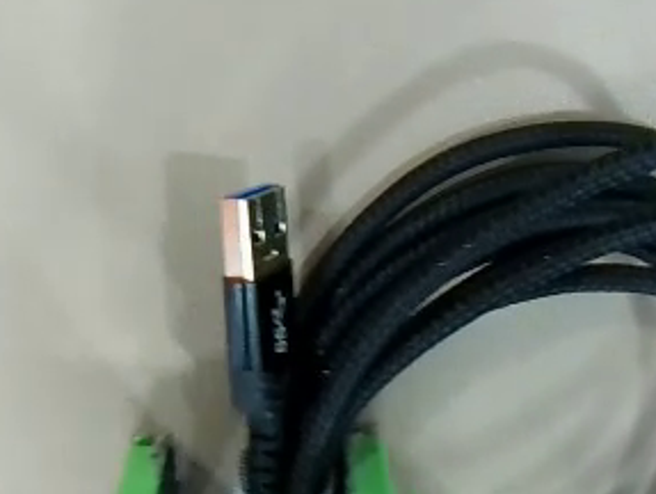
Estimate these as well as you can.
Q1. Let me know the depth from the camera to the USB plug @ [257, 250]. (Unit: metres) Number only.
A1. 0.125

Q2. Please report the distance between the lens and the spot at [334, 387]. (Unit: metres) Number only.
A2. 0.129

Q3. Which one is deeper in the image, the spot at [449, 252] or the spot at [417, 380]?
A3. spot at [417, 380]

